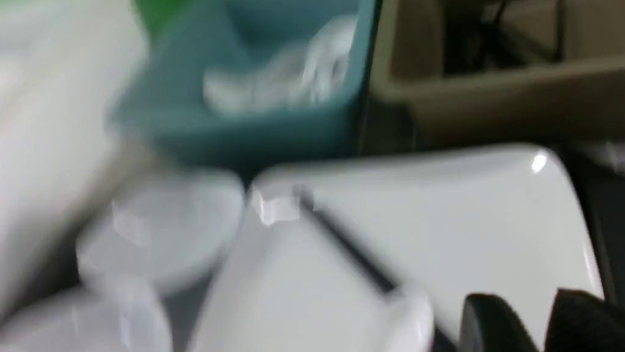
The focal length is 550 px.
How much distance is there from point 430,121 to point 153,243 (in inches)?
8.86

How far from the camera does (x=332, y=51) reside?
1.727ft

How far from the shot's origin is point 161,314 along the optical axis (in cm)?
36.7

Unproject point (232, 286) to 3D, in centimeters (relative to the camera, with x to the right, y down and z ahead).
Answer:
(-5.4, 7.5, 37.3)

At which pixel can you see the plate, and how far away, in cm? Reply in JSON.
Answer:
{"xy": [458, 227], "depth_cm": 35.7}

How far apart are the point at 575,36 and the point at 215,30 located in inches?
14.07

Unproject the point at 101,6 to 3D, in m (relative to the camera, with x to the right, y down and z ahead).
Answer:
(-0.211, -0.169, 0.561)

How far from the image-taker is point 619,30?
1.505ft

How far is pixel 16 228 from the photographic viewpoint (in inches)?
17.80

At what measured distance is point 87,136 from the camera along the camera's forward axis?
52.9 centimetres

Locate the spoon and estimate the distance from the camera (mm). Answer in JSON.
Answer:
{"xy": [409, 330], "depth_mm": 309}

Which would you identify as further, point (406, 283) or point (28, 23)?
point (28, 23)

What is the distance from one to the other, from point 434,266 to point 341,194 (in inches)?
3.73

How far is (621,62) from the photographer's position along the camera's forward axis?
309 mm

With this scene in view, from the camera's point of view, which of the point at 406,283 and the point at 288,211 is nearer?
the point at 406,283

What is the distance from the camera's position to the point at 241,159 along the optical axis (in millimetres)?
460

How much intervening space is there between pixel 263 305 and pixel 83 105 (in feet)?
0.95

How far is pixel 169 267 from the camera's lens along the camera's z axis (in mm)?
397

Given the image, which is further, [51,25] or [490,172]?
[51,25]
